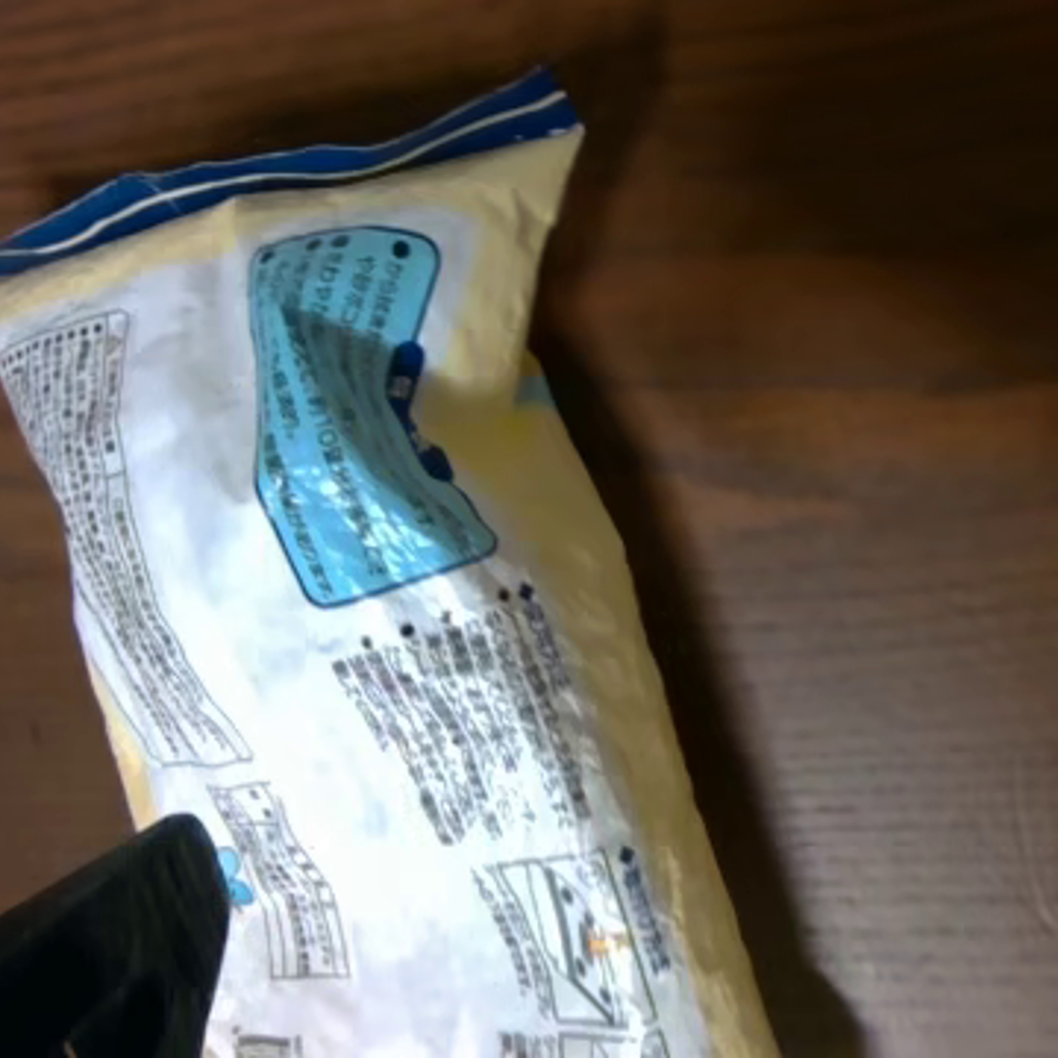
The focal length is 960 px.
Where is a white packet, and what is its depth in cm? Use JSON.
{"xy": [377, 686], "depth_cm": 14.8}
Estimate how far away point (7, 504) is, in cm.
21.9
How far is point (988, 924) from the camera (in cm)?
18.2
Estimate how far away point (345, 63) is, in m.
0.19
